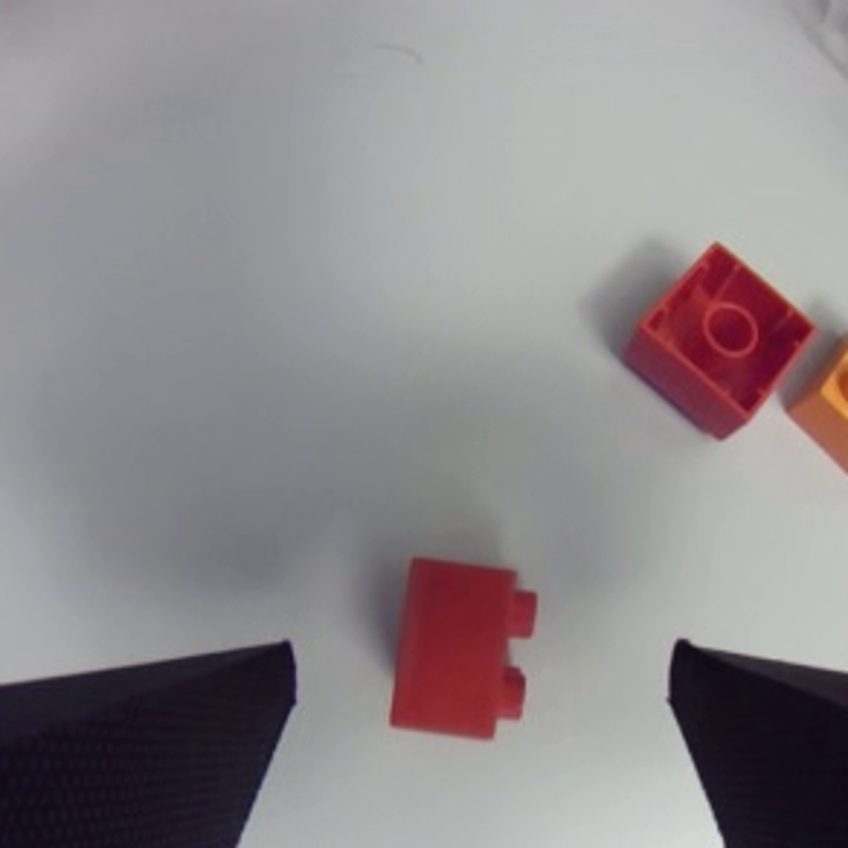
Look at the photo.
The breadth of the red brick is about 2.0 cm.
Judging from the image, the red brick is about 3.2 cm long.
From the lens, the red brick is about 11.5 cm away.
